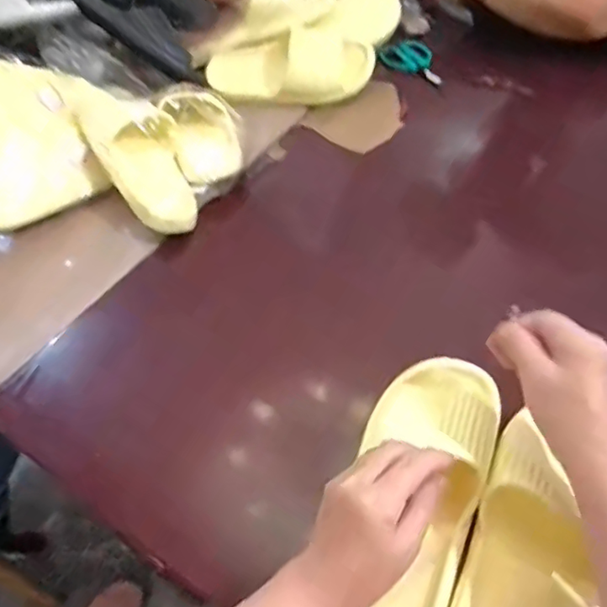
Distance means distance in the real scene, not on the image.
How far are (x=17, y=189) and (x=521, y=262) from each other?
30.58 inches

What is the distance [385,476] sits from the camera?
371 millimetres

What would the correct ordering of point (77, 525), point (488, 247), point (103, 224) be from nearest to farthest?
point (103, 224)
point (488, 247)
point (77, 525)

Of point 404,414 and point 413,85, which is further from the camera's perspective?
point 413,85

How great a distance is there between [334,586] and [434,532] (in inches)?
4.18

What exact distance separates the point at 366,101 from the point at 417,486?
25.95 inches

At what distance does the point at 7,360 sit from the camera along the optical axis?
71.9cm

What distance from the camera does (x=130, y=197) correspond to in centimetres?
69.8

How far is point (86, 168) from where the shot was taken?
741mm

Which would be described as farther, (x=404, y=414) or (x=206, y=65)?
(x=206, y=65)

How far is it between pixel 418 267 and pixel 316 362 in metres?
0.41

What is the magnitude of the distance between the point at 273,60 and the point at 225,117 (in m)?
0.18

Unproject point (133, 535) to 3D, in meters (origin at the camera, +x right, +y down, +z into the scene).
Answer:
(-0.373, 0.509, 1.215)

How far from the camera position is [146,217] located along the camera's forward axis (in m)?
0.69

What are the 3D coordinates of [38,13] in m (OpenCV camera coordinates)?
(-0.354, -0.388, 0.739)

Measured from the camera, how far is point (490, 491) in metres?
0.44

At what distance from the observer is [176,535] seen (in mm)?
1237

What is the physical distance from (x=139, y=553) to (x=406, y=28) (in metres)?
1.21

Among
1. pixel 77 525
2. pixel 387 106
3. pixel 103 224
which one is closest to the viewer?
pixel 103 224

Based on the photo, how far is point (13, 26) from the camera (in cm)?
73.6

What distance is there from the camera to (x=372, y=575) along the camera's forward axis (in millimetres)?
362

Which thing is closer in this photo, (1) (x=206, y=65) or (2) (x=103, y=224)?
(2) (x=103, y=224)

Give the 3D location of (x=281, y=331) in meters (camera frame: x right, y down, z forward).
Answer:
(-0.052, 0.066, 1.300)
